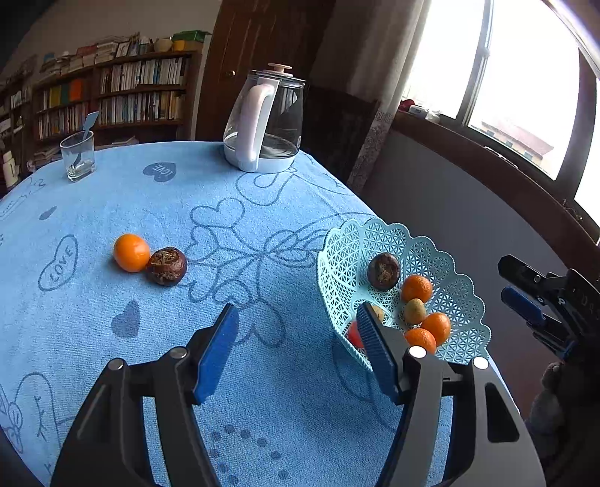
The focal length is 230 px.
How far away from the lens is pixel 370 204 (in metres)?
1.109

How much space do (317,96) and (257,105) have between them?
1.073m

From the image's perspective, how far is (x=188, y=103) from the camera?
124.9 centimetres

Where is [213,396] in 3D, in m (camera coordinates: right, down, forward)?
(-0.060, 0.107, 0.132)

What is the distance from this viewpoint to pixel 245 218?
28.6 centimetres

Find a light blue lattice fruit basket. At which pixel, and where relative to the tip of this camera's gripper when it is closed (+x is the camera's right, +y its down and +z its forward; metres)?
(450, 262), offset (0.199, -0.014, 0.122)

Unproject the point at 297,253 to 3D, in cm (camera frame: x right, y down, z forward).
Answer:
(-0.1, 0.7, 26.8)

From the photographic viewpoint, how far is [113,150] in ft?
1.127

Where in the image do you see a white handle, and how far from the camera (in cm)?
(264, 120), 32.8 cm

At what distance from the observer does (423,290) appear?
22.8 centimetres

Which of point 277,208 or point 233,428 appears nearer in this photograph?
point 233,428

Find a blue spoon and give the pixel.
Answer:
(90, 120)

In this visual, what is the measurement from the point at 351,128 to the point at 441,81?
539mm

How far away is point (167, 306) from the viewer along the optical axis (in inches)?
6.84

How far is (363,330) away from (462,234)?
75.7cm

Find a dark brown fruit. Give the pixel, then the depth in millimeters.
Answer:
(167,266), 182 millimeters

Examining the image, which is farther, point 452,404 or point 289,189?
point 289,189

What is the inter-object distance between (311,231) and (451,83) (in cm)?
103.1

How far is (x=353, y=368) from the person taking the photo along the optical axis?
0.176m

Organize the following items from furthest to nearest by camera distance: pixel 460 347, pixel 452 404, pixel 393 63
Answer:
pixel 393 63, pixel 460 347, pixel 452 404

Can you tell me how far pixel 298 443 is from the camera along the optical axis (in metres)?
0.119
